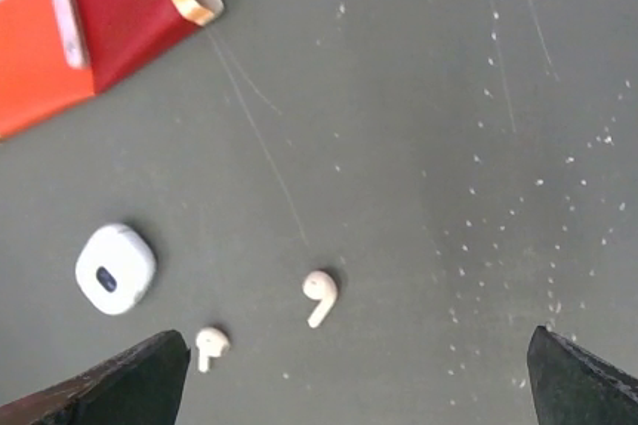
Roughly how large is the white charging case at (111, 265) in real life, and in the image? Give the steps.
True span ≈ 4.6 cm
Opposite edges: (88, 242), (141, 296)
Apparent span = √((141 - 88)² + (296 - 242)²) = 76 px
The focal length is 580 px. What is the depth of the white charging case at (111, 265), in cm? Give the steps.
Depth = focal length · true span / apparent span = 580 · 4.6 / 76 = 35.1 cm
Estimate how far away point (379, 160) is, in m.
0.290
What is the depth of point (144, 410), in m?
0.121
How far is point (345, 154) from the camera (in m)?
0.297
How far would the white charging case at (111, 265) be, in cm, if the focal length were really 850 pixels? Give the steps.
Depth = focal length · true span / apparent span = 850 · 4.6 / 76 = 51.4 cm
